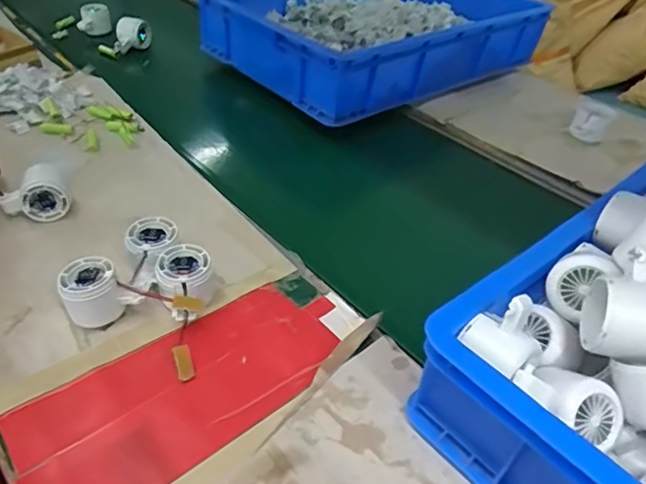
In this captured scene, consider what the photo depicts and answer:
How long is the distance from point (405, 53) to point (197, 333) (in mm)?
568

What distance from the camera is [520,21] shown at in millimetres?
1024

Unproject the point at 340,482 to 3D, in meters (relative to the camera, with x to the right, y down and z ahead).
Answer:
(0.013, 0.195, 0.426)

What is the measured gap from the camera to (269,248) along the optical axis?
627 mm

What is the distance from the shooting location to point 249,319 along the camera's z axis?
1.782 ft

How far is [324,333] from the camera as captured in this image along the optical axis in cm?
53.7

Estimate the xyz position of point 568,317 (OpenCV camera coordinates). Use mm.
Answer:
(198, 61, 441)

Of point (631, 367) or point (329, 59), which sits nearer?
point (631, 367)

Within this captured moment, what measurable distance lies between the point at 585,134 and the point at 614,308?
56.9 cm

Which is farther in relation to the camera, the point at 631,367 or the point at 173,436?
the point at 173,436

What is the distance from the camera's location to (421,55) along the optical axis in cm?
86.8

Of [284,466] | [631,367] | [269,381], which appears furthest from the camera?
[269,381]

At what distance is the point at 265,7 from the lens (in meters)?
1.009

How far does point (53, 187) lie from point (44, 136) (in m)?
0.216

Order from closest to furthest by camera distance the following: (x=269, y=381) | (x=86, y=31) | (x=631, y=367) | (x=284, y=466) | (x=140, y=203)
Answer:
(x=631, y=367) → (x=284, y=466) → (x=269, y=381) → (x=140, y=203) → (x=86, y=31)

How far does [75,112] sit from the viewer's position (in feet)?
2.706

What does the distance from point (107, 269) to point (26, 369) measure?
0.390 ft

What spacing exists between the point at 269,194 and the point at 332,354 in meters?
0.810

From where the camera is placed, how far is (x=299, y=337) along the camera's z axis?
533 mm

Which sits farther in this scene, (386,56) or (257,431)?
(386,56)

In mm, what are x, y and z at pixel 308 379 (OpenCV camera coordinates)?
(-14, 129, 490)

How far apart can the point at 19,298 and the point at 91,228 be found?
0.435 ft

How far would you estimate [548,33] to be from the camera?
8.208ft
